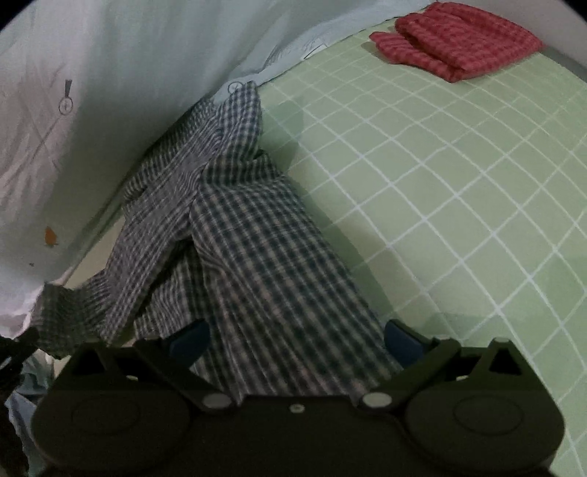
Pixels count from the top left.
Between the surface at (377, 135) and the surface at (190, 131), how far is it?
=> 280 millimetres
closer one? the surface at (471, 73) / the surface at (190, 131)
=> the surface at (471, 73)
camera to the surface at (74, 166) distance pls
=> 305 millimetres
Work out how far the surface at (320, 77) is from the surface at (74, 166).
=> 408 millimetres
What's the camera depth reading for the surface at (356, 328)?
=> 167 millimetres
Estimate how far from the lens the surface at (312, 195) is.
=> 263 millimetres
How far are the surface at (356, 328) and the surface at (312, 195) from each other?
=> 145 millimetres
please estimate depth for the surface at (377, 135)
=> 261 millimetres
